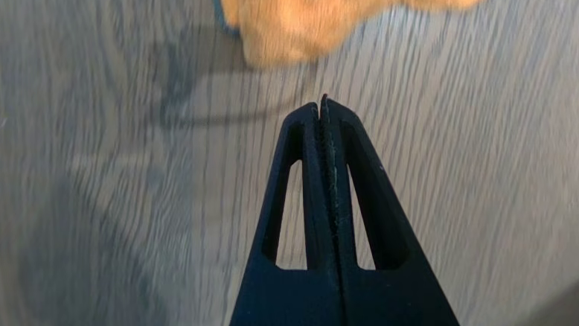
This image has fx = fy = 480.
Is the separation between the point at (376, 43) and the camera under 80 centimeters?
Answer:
Yep.
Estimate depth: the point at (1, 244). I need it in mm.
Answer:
357 millimeters.
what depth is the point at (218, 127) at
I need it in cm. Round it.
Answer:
33 centimeters.
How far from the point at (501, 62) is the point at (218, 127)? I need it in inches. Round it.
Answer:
8 inches.
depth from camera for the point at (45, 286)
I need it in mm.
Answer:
378 millimeters.
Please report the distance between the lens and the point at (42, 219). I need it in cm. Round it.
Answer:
35 centimeters.
